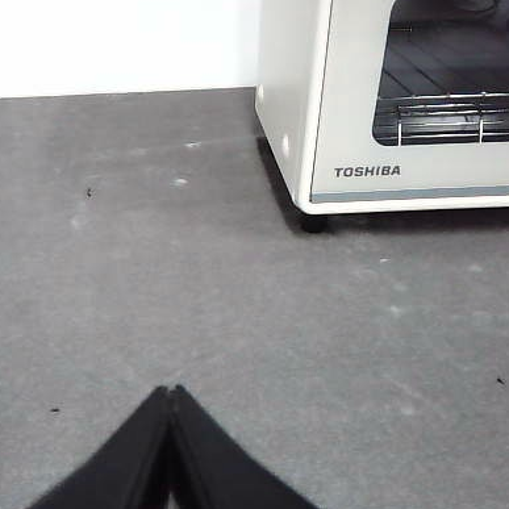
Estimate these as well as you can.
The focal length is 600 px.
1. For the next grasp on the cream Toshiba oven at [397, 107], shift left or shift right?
right
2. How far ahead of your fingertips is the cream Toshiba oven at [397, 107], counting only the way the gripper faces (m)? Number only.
0.268
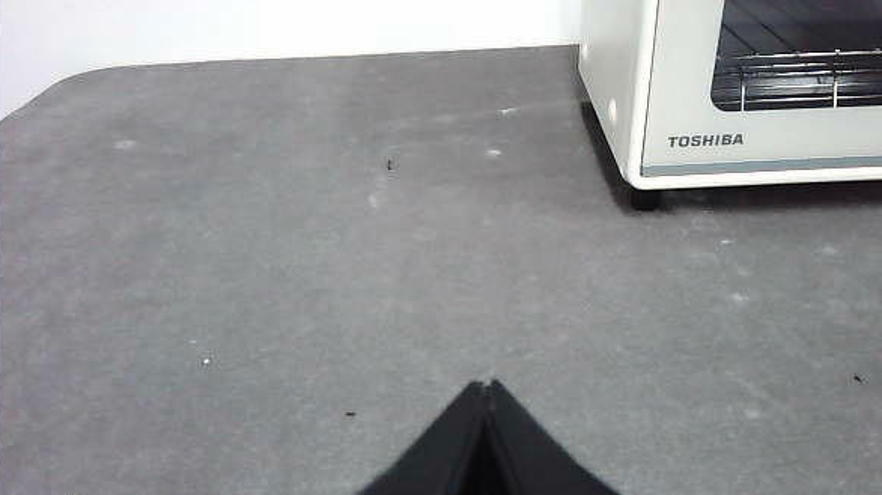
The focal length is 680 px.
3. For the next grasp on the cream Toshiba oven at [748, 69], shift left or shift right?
right
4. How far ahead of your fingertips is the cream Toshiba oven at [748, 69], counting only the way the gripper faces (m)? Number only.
0.269
